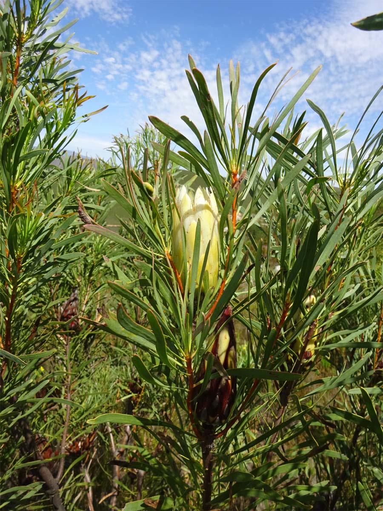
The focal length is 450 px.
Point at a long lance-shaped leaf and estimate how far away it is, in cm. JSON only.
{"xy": [133, 421], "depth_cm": 38.2}
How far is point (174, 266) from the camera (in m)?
0.41
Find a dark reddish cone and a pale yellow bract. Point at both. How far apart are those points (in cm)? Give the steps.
Dark reddish cone: pixel (218, 386), depth ≈ 41.2 cm
Pale yellow bract: pixel (189, 223), depth ≈ 38.9 cm
Gap across the image ≈ 14.9 cm
Depth gap = 41.2 - 38.9 = 2.3 cm
Total distance = sqrt(gap across the image^2 + depth gap^2) = sqrt(14.9^2 + 2.3^2) = 15.1 cm
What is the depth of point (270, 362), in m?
0.40
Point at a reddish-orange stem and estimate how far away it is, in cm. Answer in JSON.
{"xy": [190, 395], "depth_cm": 41.0}
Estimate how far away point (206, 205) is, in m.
0.40
